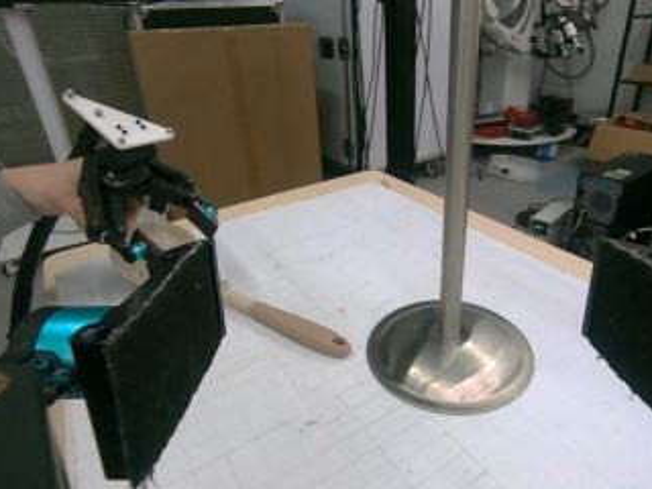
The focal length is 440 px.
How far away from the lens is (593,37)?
3073mm

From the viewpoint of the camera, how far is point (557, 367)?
1.191 ft

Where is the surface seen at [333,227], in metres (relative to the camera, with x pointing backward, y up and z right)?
(-0.647, 0.025, 0.012)

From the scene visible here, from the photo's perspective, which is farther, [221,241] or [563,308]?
[221,241]

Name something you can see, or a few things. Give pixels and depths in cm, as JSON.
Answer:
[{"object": "spoon", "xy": [288, 327], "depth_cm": 42.9}]

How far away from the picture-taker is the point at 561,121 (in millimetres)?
3110

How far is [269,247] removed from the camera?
60.7 centimetres

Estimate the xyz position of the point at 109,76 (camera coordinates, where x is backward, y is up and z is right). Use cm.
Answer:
(-274.9, 101.5, -130.3)

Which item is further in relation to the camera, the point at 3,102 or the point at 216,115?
the point at 3,102

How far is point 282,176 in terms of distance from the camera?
2297 millimetres

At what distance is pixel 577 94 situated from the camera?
3.29 metres

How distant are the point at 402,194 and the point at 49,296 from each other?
0.52m

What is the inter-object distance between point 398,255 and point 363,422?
26.1cm

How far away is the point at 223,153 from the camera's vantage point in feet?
6.95

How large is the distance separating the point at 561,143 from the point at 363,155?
2.08 m

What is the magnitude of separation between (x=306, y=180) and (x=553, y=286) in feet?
6.47

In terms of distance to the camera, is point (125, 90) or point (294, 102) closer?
point (294, 102)

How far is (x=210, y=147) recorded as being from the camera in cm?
208.1
